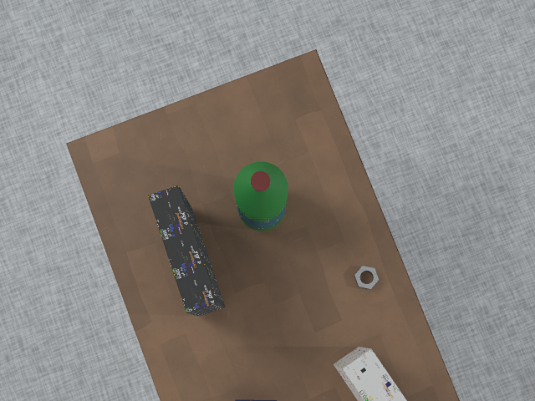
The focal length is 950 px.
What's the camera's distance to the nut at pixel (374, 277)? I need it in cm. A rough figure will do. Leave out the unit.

171

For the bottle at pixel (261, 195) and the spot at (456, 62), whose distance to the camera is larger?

spot at (456, 62)

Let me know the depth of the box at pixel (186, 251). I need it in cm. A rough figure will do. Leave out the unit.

146

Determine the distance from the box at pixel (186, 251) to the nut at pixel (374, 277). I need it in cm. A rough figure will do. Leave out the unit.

41

